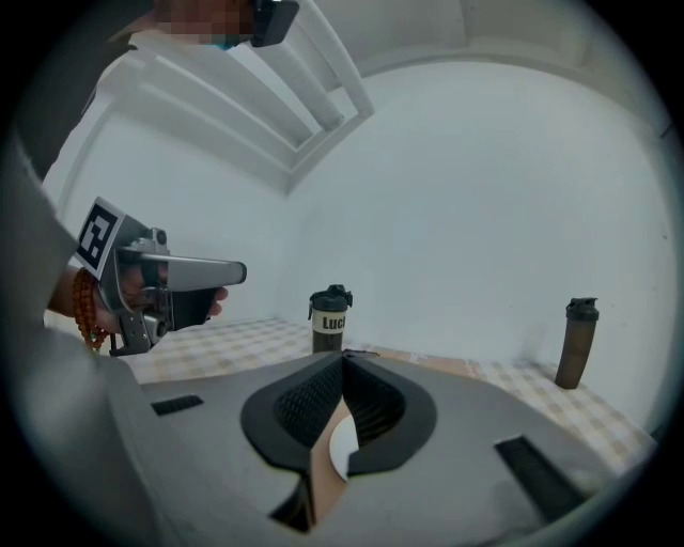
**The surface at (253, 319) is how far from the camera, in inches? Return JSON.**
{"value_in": 26.8}

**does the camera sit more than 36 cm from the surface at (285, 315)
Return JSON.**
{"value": true}

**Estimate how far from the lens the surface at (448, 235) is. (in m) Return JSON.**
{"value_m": 0.464}

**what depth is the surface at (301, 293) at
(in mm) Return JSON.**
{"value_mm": 723}

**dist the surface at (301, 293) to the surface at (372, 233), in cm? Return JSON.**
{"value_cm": 41.0}

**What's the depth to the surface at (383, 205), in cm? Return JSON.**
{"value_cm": 57.4}

